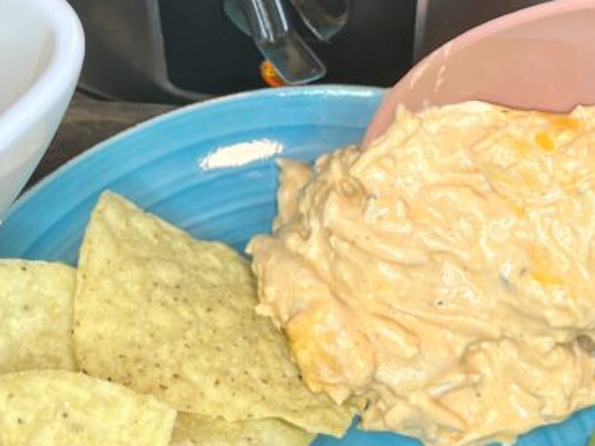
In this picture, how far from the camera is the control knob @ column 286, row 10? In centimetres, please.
63.0
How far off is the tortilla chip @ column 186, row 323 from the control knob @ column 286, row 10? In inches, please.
3.3
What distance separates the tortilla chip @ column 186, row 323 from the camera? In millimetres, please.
601
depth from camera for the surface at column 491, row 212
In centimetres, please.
59.8
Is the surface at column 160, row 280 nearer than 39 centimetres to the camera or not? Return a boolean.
false
